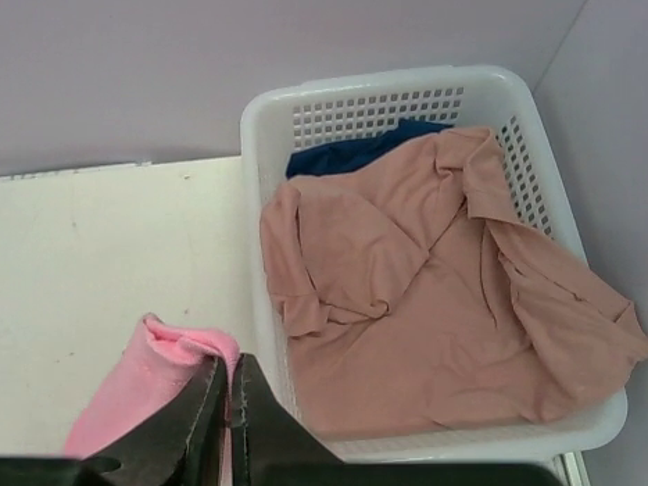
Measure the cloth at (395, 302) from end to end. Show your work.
Real span ≈ 23.4 cm
Opposite edges: (287, 332), (572, 255)
Apparent span = sqrt((572 - 287)^2 + (332 - 255)^2) = 295 px
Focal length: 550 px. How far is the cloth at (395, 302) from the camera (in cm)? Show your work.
Depth = focal length * real span / apparent span = 550 * 23.4 / 295 = 43.6 cm
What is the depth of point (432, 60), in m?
0.499
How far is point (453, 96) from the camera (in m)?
0.517
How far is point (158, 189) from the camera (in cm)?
60.6
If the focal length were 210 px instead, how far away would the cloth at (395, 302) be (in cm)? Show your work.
Depth = focal length * real span / apparent span = 210 * 23.4 / 295 = 16.7 cm
